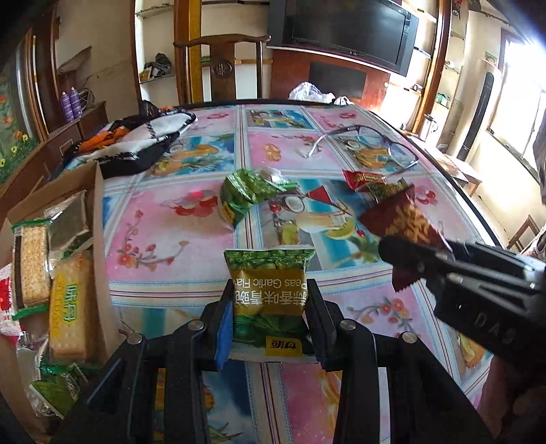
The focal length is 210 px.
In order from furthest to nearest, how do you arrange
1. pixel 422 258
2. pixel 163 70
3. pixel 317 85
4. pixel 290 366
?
1. pixel 317 85
2. pixel 163 70
3. pixel 290 366
4. pixel 422 258

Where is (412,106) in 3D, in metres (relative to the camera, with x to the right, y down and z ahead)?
(1.435, -1.261, 1.507)

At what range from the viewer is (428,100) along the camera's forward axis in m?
1.396

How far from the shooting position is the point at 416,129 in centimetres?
165.1

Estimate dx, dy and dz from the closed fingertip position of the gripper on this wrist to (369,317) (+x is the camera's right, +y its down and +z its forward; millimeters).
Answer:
(74, 31, 6)

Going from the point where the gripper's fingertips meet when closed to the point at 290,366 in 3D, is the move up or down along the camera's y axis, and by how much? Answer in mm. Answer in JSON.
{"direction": "down", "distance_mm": 52}

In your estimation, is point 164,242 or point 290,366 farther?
point 164,242

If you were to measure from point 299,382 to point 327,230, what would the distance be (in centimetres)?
13.4

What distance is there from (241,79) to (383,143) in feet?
4.316

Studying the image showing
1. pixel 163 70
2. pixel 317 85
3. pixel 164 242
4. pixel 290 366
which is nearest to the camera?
pixel 290 366

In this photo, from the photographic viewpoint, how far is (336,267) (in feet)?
0.541

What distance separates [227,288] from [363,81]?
6.265 feet

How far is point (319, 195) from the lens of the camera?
0.225m

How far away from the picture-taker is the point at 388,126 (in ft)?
1.281

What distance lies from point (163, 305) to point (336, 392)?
0.441 feet

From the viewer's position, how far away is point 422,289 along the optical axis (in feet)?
0.497

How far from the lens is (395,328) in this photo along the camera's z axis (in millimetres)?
130

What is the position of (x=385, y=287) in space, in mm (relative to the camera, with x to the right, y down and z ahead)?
(95, 48, 154)

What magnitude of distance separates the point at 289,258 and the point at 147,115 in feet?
1.217

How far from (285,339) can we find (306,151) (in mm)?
265

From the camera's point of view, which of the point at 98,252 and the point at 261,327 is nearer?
the point at 261,327

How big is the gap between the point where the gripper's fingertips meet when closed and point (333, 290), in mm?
53

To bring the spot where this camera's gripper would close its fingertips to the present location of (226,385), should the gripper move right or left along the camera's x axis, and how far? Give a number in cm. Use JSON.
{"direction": "left", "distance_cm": 2.8}

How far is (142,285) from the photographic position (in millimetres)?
141

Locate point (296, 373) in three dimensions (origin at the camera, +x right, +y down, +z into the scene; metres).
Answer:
(0.016, 0.090, 0.110)

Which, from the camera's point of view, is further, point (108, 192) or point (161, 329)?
point (108, 192)

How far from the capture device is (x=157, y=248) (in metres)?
0.165
